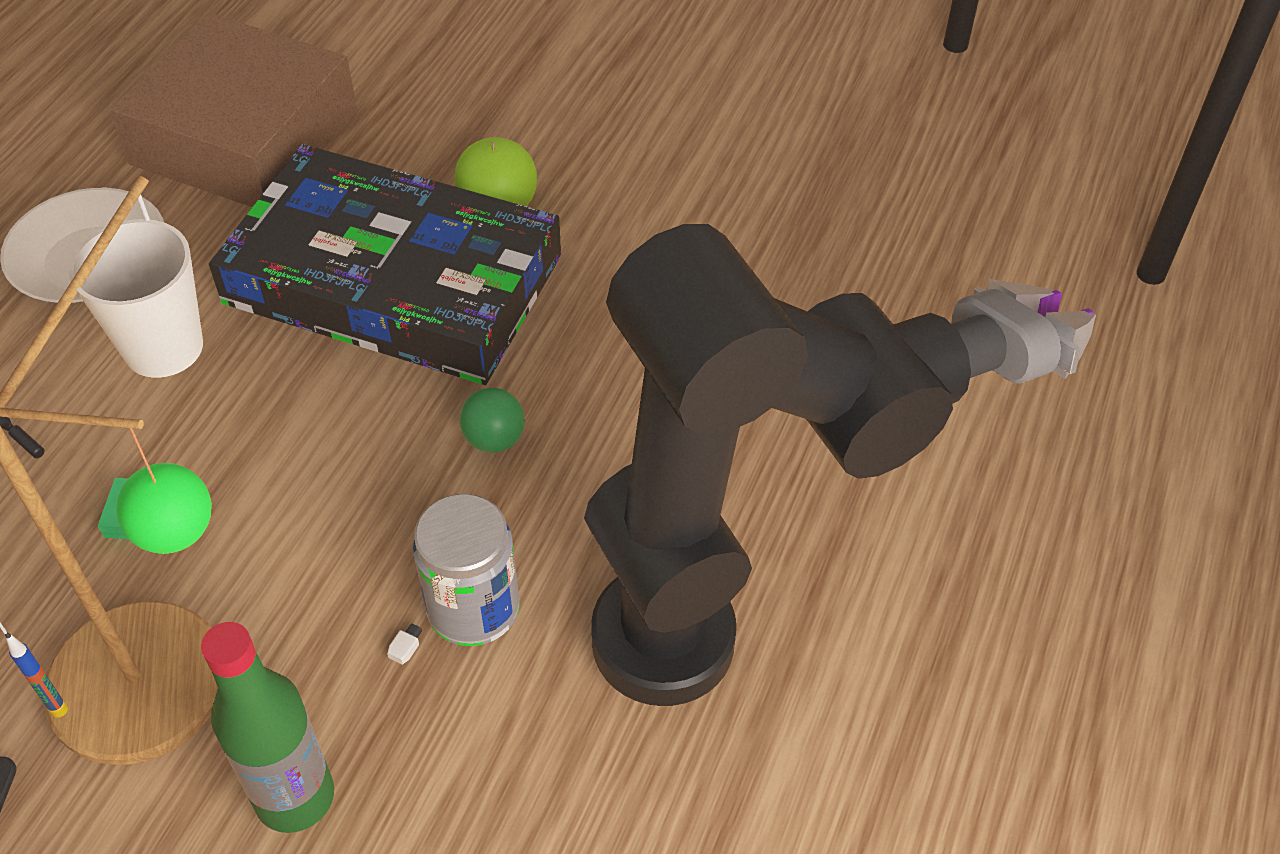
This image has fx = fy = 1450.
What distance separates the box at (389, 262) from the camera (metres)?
1.34 m
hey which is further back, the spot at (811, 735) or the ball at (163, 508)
the spot at (811, 735)
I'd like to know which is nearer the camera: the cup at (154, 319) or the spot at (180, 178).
the cup at (154, 319)
